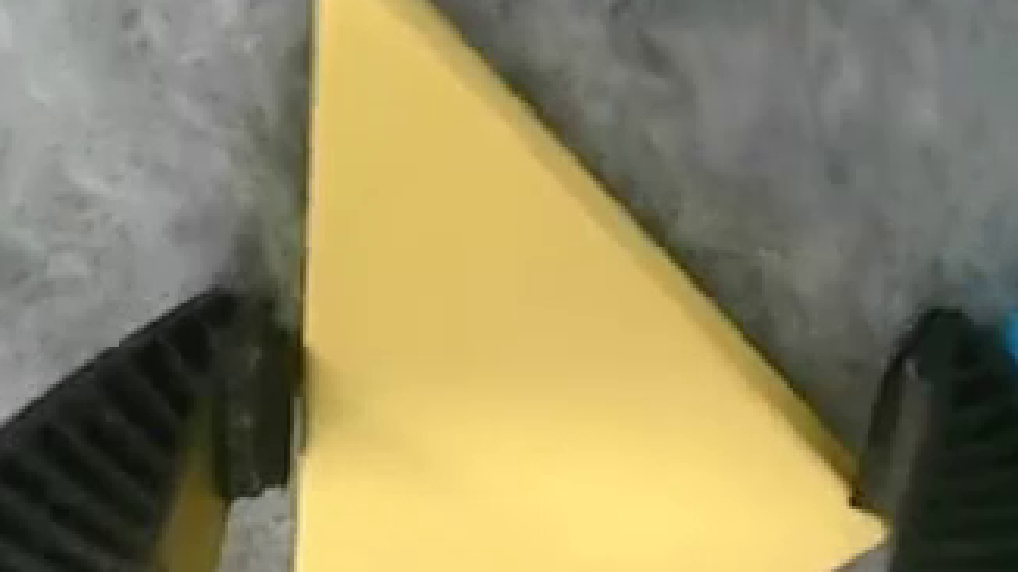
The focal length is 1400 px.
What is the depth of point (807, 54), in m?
0.106
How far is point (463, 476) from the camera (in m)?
0.116
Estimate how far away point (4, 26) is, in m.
0.106
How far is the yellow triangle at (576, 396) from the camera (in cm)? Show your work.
Physical size ≈ 4.0 cm
Edge pixels: (306, 384), (799, 406)
Size in pixels = √((799 − 306)² + (406 − 384)²) = 493 px
Distance from the camera = focal length × physical size / size in pixels = 1400 × 4.0 / 493 = 11.4 cm
